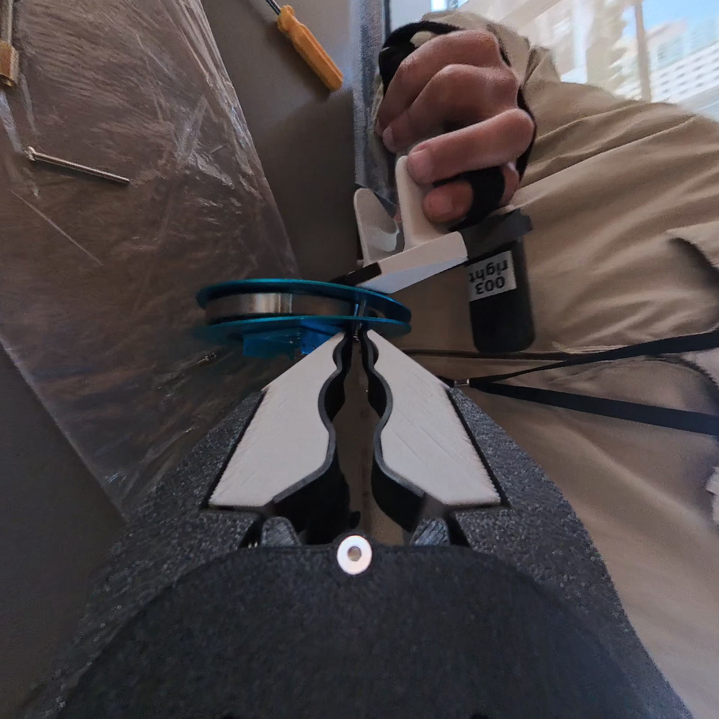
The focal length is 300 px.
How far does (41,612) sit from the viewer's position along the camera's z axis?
12.9 cm

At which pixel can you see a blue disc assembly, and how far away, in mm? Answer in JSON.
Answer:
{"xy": [303, 307], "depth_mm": 128}

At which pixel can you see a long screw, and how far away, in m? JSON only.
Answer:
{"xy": [78, 167], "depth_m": 0.146}

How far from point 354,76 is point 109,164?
0.300m

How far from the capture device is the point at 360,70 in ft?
1.127

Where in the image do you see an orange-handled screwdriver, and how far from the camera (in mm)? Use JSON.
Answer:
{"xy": [309, 46], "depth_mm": 261}

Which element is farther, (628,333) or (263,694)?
(628,333)

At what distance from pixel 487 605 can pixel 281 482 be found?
0.143ft

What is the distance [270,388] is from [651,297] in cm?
33.2

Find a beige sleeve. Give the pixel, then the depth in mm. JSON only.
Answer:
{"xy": [623, 194], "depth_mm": 278}

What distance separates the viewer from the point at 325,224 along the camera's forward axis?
28.5 cm

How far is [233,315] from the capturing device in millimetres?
128

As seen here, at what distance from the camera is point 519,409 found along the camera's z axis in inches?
11.84

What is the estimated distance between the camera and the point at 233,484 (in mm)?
67

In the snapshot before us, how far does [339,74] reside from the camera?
28.9 cm

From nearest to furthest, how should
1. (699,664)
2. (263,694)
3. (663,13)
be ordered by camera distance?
(263,694) < (699,664) < (663,13)

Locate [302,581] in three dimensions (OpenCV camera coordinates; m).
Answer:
(-0.009, 0.035, 0.048)

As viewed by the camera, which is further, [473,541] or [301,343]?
[301,343]

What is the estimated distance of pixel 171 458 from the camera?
172mm

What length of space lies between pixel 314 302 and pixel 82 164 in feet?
0.459

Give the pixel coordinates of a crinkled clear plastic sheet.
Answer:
(135, 194)

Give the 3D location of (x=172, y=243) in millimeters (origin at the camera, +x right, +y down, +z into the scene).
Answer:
(-111, -69, 180)
